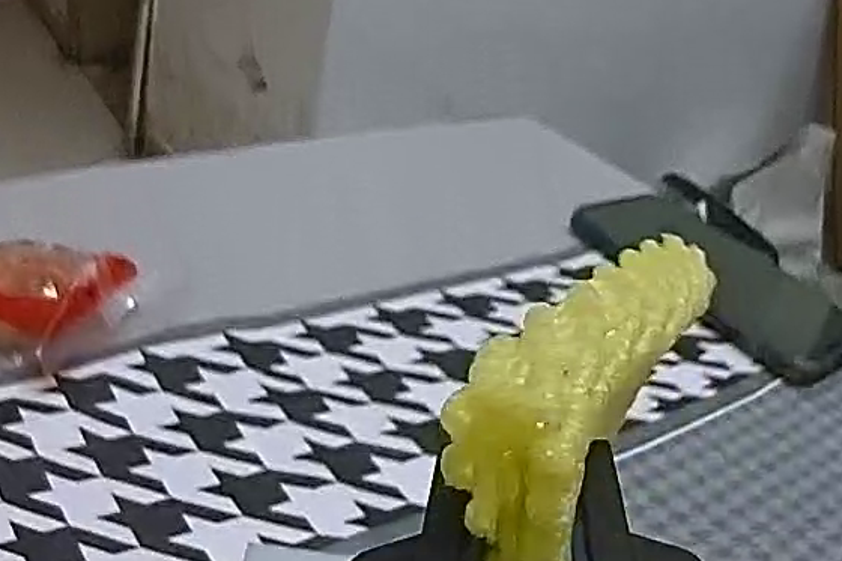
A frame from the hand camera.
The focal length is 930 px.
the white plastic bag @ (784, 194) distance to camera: 205.2 cm
